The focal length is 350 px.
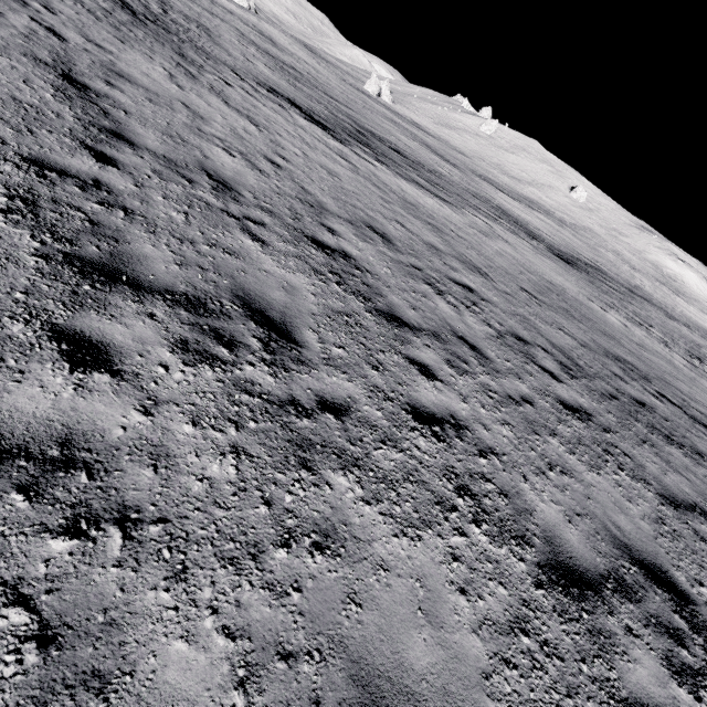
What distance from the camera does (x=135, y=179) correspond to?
537 centimetres

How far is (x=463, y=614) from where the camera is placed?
9.46ft

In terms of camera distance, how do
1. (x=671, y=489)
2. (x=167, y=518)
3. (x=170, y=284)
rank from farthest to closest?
1. (x=671, y=489)
2. (x=170, y=284)
3. (x=167, y=518)

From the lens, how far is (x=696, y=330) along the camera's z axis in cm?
3641

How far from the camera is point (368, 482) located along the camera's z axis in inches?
133

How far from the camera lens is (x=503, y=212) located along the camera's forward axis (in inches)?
1190

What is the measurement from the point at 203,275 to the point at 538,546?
5020 mm

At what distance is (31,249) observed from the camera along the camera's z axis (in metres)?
3.45

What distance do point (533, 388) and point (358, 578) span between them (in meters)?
5.45

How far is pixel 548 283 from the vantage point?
52.1 ft

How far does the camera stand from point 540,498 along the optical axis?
4457mm

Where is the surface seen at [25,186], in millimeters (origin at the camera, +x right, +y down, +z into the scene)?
(-3768, -1925, 4066)

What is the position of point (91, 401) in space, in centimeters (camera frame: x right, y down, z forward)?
(-199, 36, 268)

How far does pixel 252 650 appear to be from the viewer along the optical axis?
2100 millimetres

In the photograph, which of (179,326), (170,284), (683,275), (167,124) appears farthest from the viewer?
(683,275)

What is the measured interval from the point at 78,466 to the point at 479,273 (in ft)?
36.9

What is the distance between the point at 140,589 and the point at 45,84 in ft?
27.8

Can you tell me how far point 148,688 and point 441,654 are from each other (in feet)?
6.32

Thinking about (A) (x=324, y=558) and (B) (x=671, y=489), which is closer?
(A) (x=324, y=558)

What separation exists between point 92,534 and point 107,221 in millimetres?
3773

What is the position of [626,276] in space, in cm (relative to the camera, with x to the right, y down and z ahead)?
(3294, -925, 4259)

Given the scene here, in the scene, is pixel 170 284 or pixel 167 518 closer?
pixel 167 518
